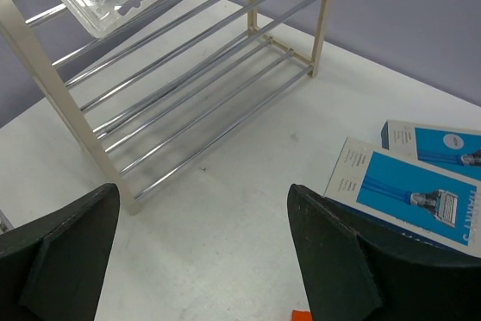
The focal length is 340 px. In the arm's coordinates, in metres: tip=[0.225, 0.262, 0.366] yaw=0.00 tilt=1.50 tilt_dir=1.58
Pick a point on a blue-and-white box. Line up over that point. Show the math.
Blue-and-white box: at (421, 198)
Going straight down, the gripper lands at: (239, 320)
Offset right in the image ~ 0.252 m
Offset up in the image ~ 0.130 m
Image right, in the arm's axes = (cos(yaw), sin(yaw)) = (cos(0.00), sin(0.00)) = (1.000, 0.000)
Image up, in the arm's axes = (-sin(yaw), cos(yaw)) = (0.000, 1.000)
Move = offset right * image right + offset up * image up = 0.252 * (1.000, 0.000) + 0.130 * (0.000, 1.000) = (0.252, 0.130) m
Goal = tip + move = (0.225, 0.262) + (0.252, 0.130) = (0.477, 0.392) m
Distance to move = sqrt(0.252**2 + 0.130**2) = 0.284 m
Lined up to begin with (within 0.02 m)? 0.284 >= 0.02, so no
